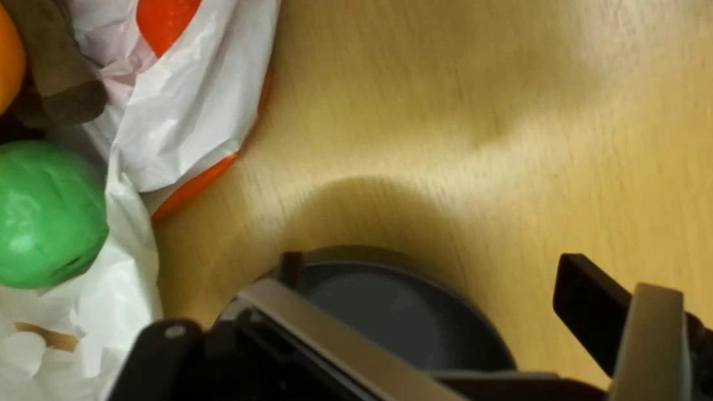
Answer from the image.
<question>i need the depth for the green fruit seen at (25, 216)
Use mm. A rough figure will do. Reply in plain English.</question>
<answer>Roughly 230mm.</answer>
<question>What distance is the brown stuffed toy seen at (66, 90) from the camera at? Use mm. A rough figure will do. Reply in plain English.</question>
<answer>That's 237mm.</answer>
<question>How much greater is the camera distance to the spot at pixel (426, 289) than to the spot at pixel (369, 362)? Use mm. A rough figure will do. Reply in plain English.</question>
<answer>Just about 187mm.</answer>
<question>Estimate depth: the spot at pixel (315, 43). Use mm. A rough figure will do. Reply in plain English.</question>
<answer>Around 258mm.</answer>
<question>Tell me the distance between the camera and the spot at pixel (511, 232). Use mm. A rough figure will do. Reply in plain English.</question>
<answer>278mm from the camera.</answer>
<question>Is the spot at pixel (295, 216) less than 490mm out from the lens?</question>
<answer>Yes</answer>
